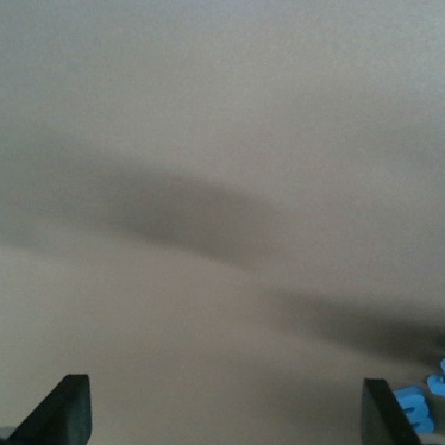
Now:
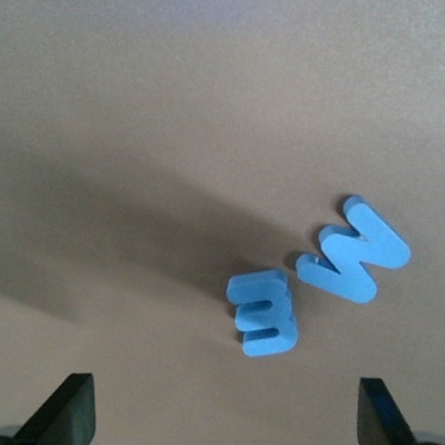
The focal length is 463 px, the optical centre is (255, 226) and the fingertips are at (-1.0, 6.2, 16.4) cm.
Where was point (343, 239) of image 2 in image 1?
out of view
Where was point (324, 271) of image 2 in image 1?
out of view
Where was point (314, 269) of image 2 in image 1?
[441, 386]
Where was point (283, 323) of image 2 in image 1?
[425, 420]
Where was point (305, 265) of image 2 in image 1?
[434, 384]
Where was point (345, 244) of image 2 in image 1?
out of view
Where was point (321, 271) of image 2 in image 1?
out of view
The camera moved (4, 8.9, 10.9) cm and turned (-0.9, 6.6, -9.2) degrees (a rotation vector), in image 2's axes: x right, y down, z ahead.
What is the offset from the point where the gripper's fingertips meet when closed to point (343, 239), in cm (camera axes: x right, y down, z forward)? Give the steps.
In image 1: out of view, so can't triangulate
Depth by eye ≈ 17.1 cm
Right of the camera = (x − centre x) × depth ÷ focal length = (343 − 255) × 17.1 ÷ 463 = 3.3 cm
Down from the camera = (y − centre y) × depth ÷ focal length = (239 − 226) × 17.1 ÷ 463 = 0.5 cm
From the fingertips = (right, down, depth) − fingertips = (3.3, 0.5, 17.1) − (-1.0, 6.2, 16.4) = (4.3, -5.7, 0.7) cm
Between the fingers? no
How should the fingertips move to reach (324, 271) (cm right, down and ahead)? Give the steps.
In image 1: out of view, so can't triangulate
Depth by eye ≈ 17.7 cm
Right of the camera = (x − centre x) × depth ÷ focal length = (324 − 255) × 17.7 ÷ 463 = 2.6 cm
Down from the camera = (y − centre y) × depth ÷ focal length = (271 − 226) × 17.7 ÷ 463 = 1.7 cm
From the fingertips = (right, down, depth) − fingertips = (2.6, 1.7, 17.7) − (-1.0, 6.2, 16.4) = (3.6, -4.5, 1.3) cm
Between the fingers? no
